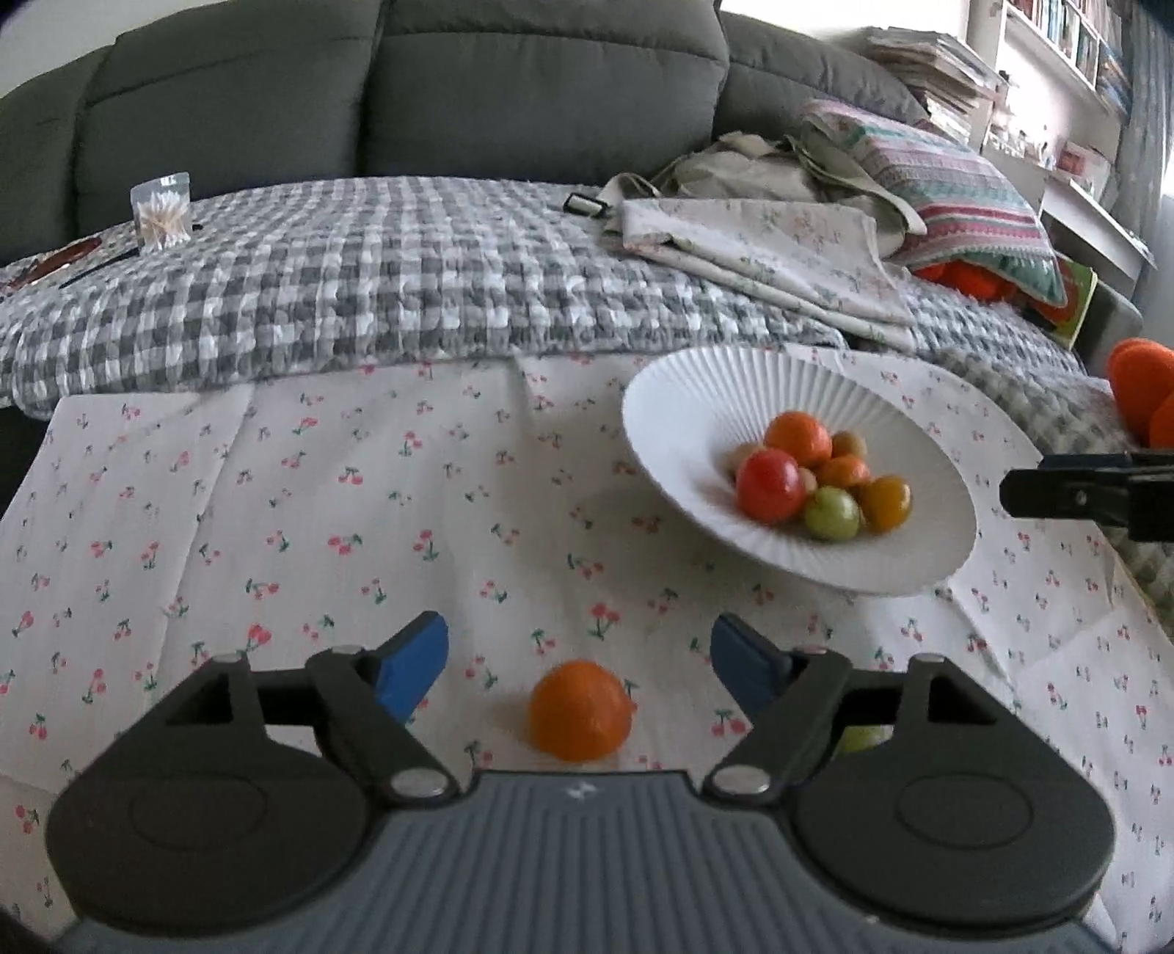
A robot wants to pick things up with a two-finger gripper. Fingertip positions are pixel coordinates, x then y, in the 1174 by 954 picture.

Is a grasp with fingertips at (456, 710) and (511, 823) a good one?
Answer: No

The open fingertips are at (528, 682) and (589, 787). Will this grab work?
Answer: Yes

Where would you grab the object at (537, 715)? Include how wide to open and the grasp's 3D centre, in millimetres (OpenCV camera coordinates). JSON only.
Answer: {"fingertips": [[500, 704], [657, 740]], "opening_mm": 59, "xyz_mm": [-1, 84, 185]}

